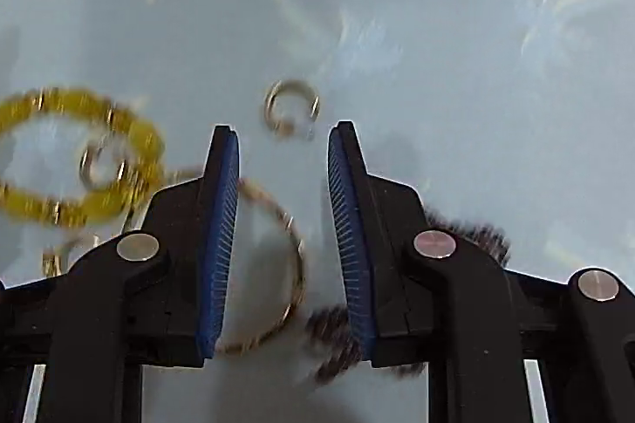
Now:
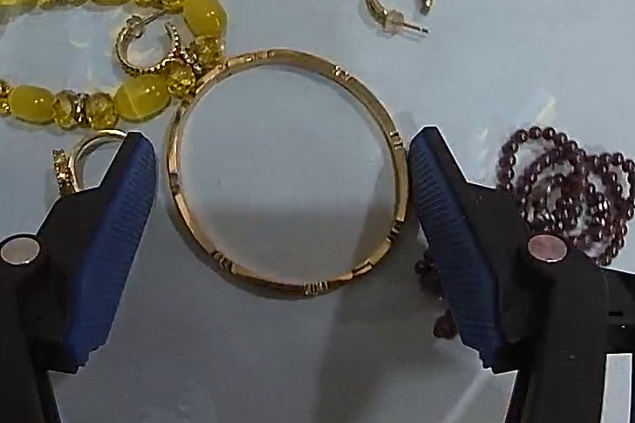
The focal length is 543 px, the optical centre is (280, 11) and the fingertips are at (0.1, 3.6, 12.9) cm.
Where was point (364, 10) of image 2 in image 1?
[262, 121]
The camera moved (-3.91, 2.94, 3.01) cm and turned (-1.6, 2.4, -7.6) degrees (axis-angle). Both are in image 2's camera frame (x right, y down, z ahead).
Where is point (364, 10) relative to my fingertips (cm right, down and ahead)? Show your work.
In image 1: (262, 121)
Lens distortion: small
With the camera's turn undone = (262, 121) rotated by (1.6, -2.4, 7.6) degrees = (226, 101)
Disparity in x = 226 - 364 = -138 px
Pixels from centre = 226 - 280 = -54 px
Depth = (focal length * move right - pixels from centre * move ahead) / disparity = (543 * (-3.91) - (-54) * 3.01) / (-138) = (-2123.13 - (-162.54)) / (-138) = -1960.59 / (-138) = 14.2 cm
Right of the camera = (x - centre x) * depth / focal length = (364 - 280) * 14.2 / 543 = 2.2 cm
Down from the camera = (y - centre y) * depth / focal length = (10 - 11) * 14.2 / 543 = 0.0 cm
Offset = (right, down, depth) - fingertips = (2.2, 0.0, 14.2) - (0.1, 3.6, 12.9) = (2.1, -3.6, 1.3) cm
Would closing now pinch that exact spot? no
